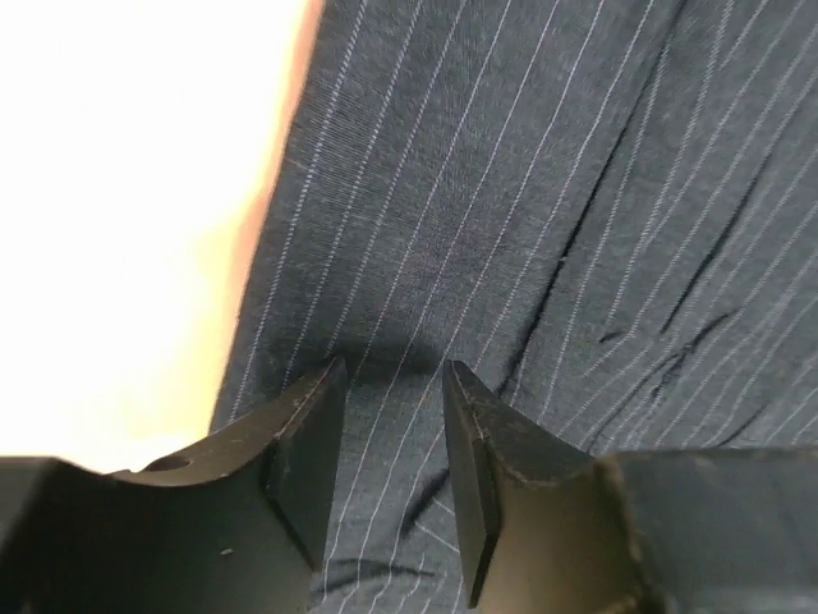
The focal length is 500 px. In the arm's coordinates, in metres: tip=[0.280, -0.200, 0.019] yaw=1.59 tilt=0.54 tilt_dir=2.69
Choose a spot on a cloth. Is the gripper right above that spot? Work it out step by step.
Cloth: pixel (555, 195)
Spot straight below the gripper: (392, 368)
Gap right in the picture ≈ 0.047 m
Gap up in the picture ≈ 0.049 m
Picture right, in the arm's axes = (cos(yaw), sin(yaw)) = (cos(1.59), sin(1.59)) = (-0.019, 1.000)
Picture up, in the arm's axes = (-sin(yaw), cos(yaw)) = (-1.000, -0.019)
Move = gap right × picture right + gap up × picture up = 0.047 × (-0.019, 1.000) + 0.049 × (-1.000, -0.019) = (-0.050, 0.046) m
Target = tip + move = (0.280, -0.200) + (-0.050, 0.046) = (0.230, -0.154) m
Length of the move = √((-0.050)² + 0.046²) = 0.068 m
Lined up (within 0.02 m)? 0.068 ≥ 0.02, so no
